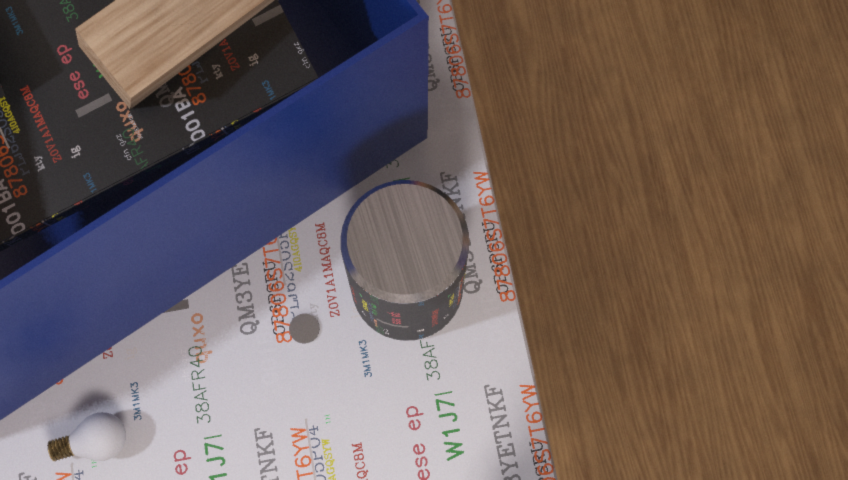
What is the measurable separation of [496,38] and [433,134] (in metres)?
0.91

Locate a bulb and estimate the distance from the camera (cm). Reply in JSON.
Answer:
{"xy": [91, 439], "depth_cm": 65.0}

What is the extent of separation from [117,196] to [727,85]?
1.11m

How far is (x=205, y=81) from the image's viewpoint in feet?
2.07

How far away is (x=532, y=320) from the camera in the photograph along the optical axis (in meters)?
1.48

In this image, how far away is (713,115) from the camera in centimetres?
157.7

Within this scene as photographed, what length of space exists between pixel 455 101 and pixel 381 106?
0.387 ft

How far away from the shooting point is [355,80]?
1.935ft

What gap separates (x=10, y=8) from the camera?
0.65 meters

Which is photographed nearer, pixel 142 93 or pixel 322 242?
pixel 142 93

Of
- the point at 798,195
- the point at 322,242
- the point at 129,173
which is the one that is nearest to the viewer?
the point at 129,173

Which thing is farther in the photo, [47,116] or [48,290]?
[47,116]

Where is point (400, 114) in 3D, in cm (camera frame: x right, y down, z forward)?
(-1.5, -8.0, 67.4)

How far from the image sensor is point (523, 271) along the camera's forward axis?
1505 millimetres

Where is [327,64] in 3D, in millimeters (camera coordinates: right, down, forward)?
(-69, -125, 756)

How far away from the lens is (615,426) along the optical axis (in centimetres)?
144.0

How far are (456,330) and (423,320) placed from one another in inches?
2.41

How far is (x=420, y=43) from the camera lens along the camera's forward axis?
0.60m
